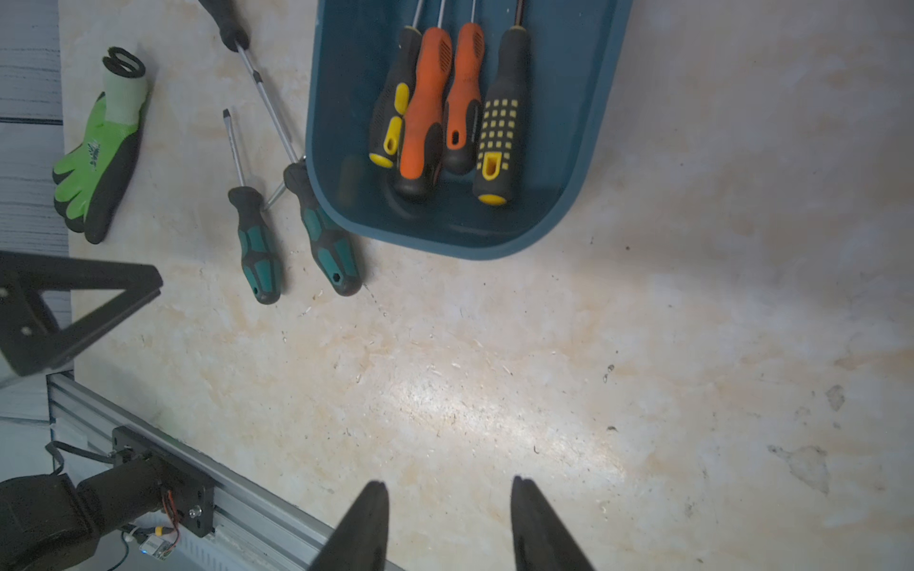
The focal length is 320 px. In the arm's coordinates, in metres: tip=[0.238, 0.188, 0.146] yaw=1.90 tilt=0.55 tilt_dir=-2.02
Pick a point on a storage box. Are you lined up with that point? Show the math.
Storage box: at (446, 247)
Spot straight below the gripper: (533, 366)
Gap right in the image ≈ -0.035 m
Gap up in the image ≈ 0.071 m
Image right, in the arm's axes = (cos(yaw), sin(yaw)) = (cos(1.90), sin(1.90)) = (-0.323, 0.946)
Image up, in the arm's axes = (-sin(yaw), cos(yaw)) = (-0.946, -0.323)
Move = gap right * image right + gap up * image up = -0.035 * (-0.323, 0.946) + 0.071 * (-0.946, -0.323) = (-0.056, -0.056) m
New position = tip + move = (0.238, 0.188) + (-0.056, -0.056) = (0.182, 0.132) m
Distance to move = sqrt((-0.056)^2 + (-0.056)^2) = 0.079 m
Lined up (within 0.02 m)? 0.079 >= 0.02, so no
